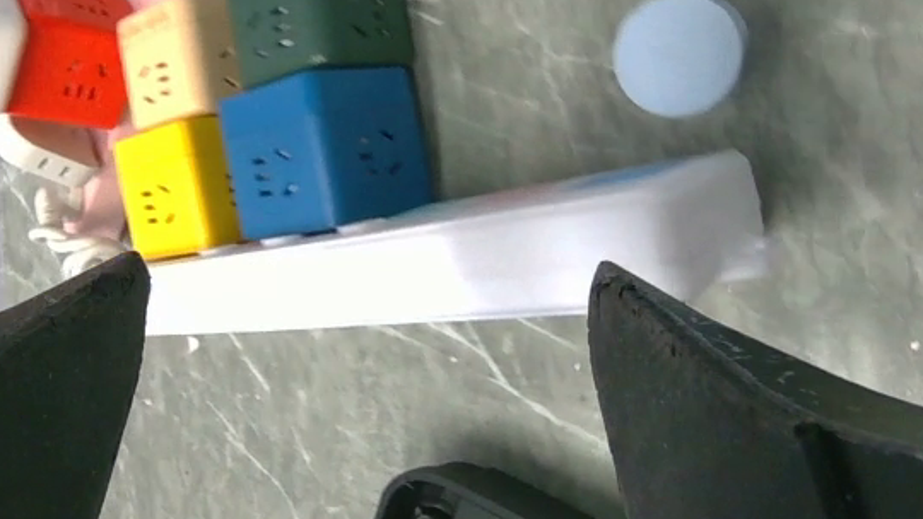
Suppose a haze effect is added that grows stronger toward the top of the picture; which of the plug @ x=682, y=55 or the strip @ x=445, y=268 looks hazier?
=> the plug
Trimming a strip off just one side edge, which side, right or left, would you crop to cut out the plug @ x=682, y=55 but keep the strip @ x=445, y=268?
=> right
If I exchange the positions of the strip @ x=445, y=268 and the plug @ x=682, y=55, which way does the plug @ x=682, y=55 travel in this photo, left or right?
=> left
